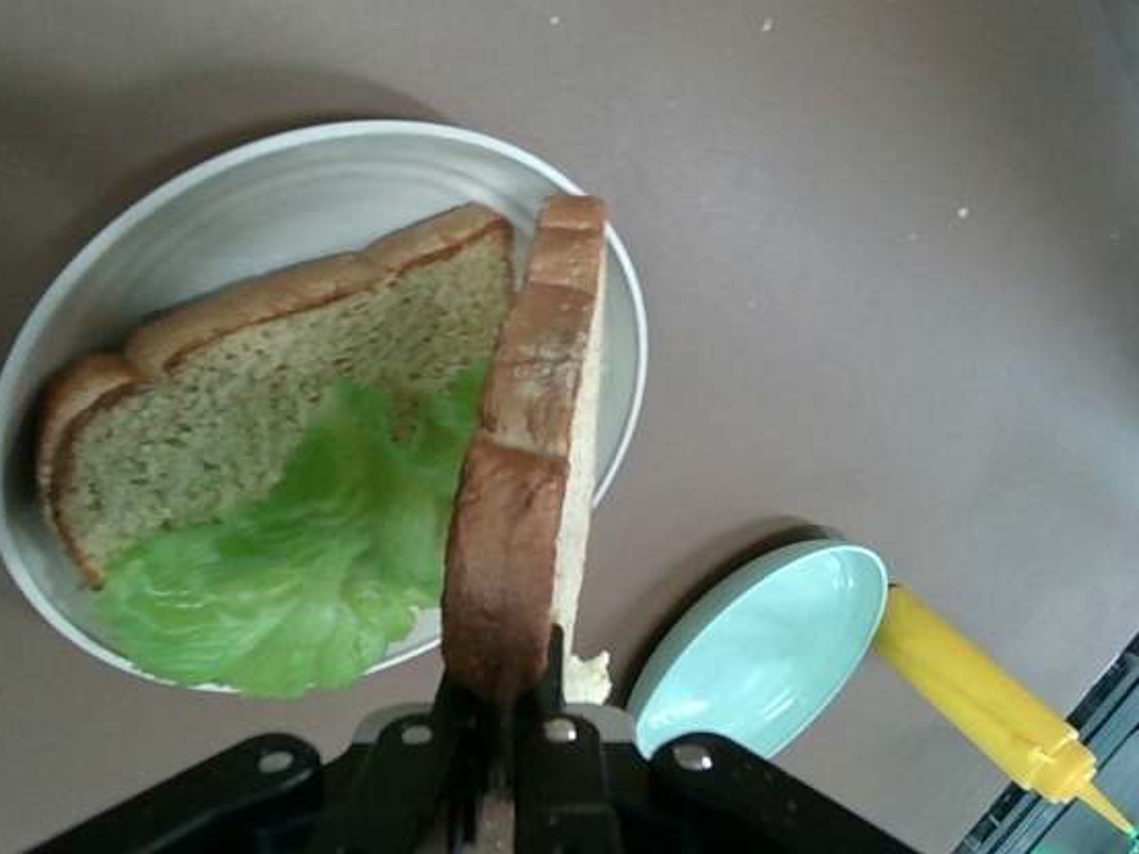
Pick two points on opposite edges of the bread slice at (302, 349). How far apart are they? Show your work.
True size ≈ 14.5 cm
Opposite edges: (41, 499), (511, 230)
Size in the image = √((511 - 41)² + (499 - 230)²) = 542 px
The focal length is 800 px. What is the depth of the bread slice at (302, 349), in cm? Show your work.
Distance from the camera = focal length × true size / size in the image = 800 × 14.5 / 542 = 21.4 cm
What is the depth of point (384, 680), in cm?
34.1
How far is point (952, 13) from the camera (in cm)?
32.7
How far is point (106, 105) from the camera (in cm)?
19.1
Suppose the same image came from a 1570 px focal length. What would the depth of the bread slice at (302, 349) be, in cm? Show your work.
Distance from the camera = focal length × true size / size in the image = 1570 × 14.5 / 542 = 42.0 cm
